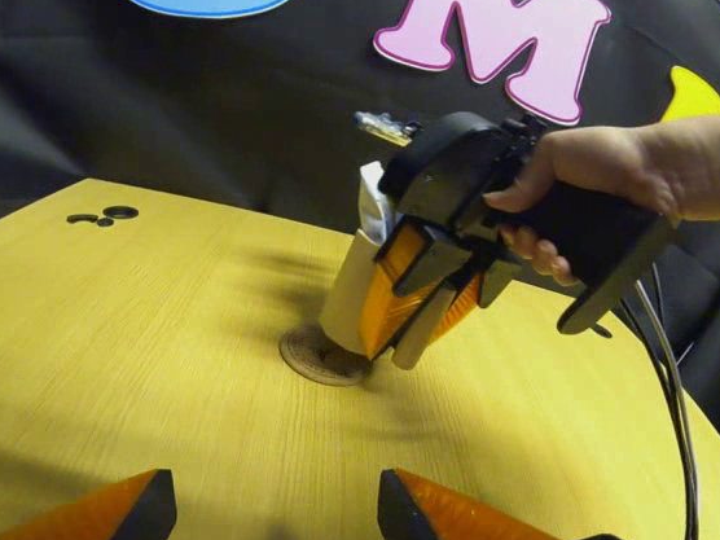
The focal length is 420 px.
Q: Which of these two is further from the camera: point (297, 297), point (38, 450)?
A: point (297, 297)
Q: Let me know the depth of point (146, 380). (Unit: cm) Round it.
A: 25
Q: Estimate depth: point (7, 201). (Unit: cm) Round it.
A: 49
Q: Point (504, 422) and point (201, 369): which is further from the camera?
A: point (504, 422)
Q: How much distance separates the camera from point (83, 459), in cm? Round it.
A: 17
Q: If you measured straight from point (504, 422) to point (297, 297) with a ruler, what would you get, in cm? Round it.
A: 25
